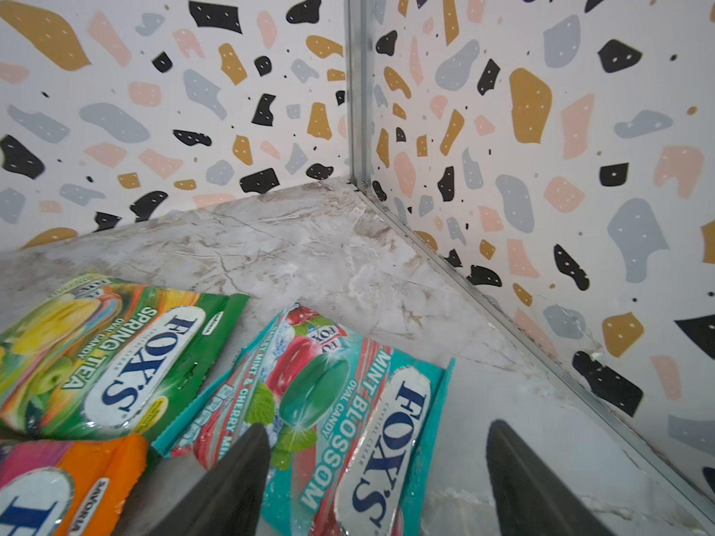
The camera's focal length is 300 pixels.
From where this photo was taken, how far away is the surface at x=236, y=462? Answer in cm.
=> Around 7.8 cm.
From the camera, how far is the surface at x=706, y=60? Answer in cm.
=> Somewhere near 15.5 cm.
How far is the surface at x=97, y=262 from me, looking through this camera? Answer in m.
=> The depth is 0.346 m.
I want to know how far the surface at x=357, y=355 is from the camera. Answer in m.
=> That's 0.219 m.
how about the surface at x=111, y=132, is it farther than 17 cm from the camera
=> yes
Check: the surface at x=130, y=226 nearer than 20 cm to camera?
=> no
